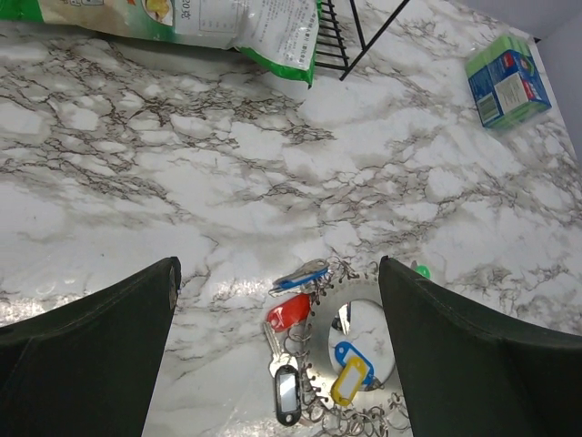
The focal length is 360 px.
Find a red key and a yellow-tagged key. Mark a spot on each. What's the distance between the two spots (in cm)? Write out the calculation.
Red key: at (292, 311), depth ≈ 32.8 cm
Yellow-tagged key: at (346, 386), depth ≈ 32.7 cm
Gap across the image ≈ 8.6 cm
Depth gap = 32.8 − 32.7 = 0.1 cm
Distance = √(gap across the image² + depth gap²) = √(8.6² + 0.1²) = 8.6 cm
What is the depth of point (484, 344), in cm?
7.0
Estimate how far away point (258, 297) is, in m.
0.321
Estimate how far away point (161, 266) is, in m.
0.134
